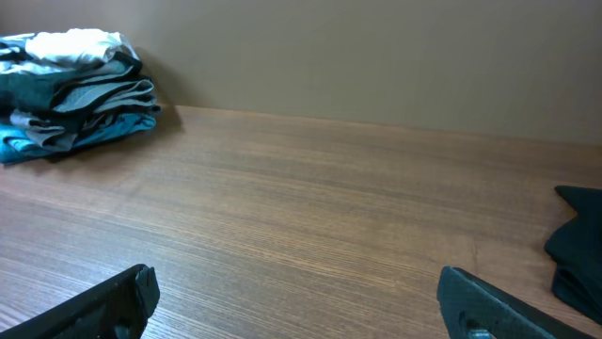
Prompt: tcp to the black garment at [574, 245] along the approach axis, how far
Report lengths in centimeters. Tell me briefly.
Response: 18.0 centimetres more.

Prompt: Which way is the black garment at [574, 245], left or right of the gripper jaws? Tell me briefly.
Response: Going by the photo, right.

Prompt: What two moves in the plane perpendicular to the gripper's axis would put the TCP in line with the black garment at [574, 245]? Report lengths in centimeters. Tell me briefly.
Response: Go 28.2 centimetres to the right and 12.9 centimetres down.

